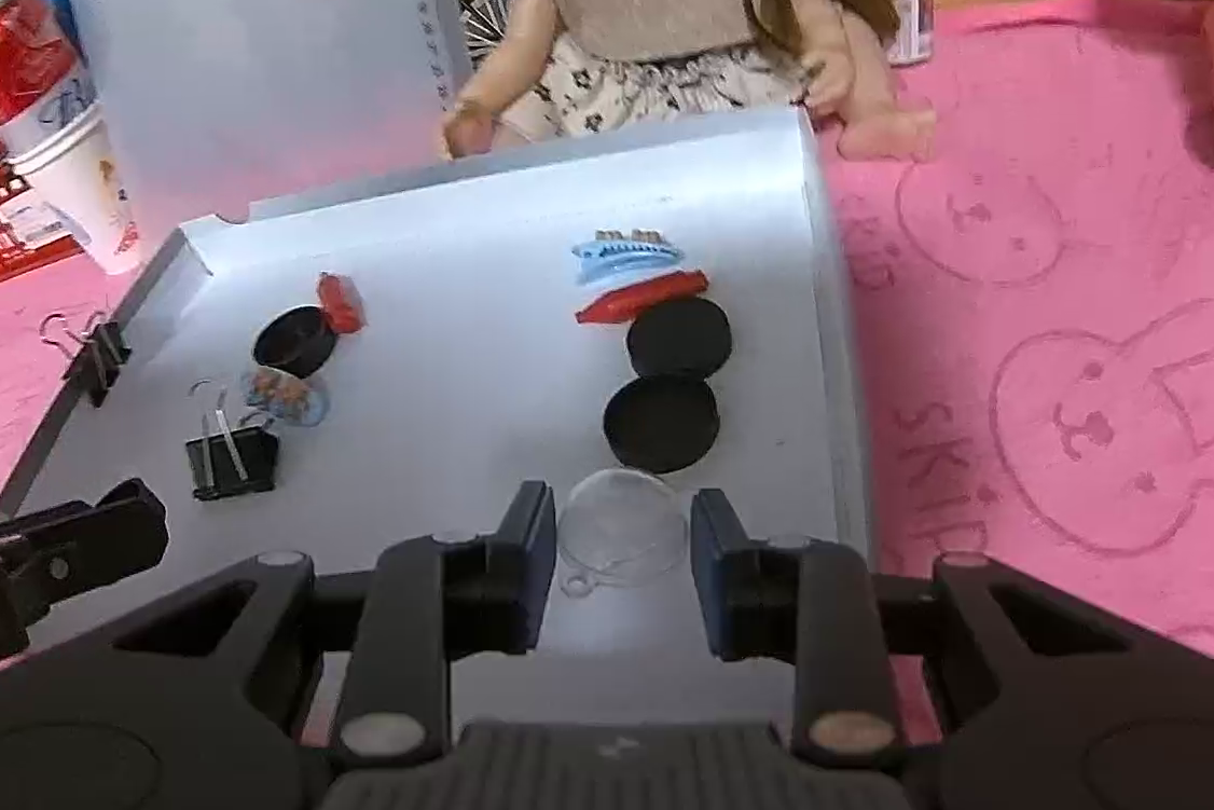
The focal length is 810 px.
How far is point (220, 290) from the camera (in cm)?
34.9
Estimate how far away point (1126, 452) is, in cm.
18.8
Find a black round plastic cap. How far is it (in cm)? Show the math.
Position in the image: (662, 424)
Edge pixels: (605, 433), (718, 415)
Size in pixels = √((718 - 605)² + (433 - 415)²) = 114 px
Actual size ≈ 3.3 cm
Depth = focal length × actual size / size in pixels = 810 × 3.3 / 114 = 23.4 cm
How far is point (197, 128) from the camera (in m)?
0.38
